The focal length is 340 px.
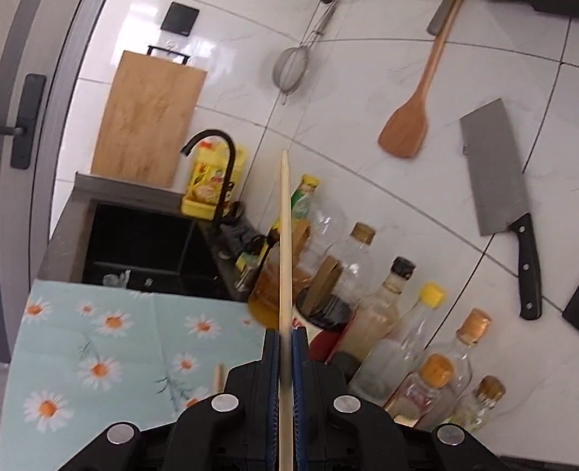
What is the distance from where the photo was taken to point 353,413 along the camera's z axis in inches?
2.86

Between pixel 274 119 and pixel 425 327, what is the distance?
786 mm

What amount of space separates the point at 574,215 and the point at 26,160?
1204 millimetres

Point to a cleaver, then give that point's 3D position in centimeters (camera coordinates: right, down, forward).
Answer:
(501,184), at (27.1, -6.9, 36.7)

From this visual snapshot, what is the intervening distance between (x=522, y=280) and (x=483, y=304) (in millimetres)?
70

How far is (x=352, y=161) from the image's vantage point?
0.65 m

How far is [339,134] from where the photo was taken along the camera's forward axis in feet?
2.29

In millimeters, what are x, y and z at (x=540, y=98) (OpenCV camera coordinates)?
(334, -189, 329)

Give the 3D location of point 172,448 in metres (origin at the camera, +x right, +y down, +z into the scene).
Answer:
(-0.025, 0.045, 0.058)

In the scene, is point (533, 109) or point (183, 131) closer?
point (533, 109)

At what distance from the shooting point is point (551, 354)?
281 millimetres

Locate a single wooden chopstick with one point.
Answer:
[284,239]

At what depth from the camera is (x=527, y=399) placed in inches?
11.40

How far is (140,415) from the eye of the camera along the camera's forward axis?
33.2 centimetres

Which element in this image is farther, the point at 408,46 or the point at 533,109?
the point at 408,46

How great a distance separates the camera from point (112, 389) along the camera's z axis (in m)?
0.35

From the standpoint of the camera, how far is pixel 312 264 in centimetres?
58.7

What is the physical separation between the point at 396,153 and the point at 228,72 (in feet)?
1.99

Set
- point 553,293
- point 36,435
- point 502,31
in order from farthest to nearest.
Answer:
point 502,31, point 553,293, point 36,435
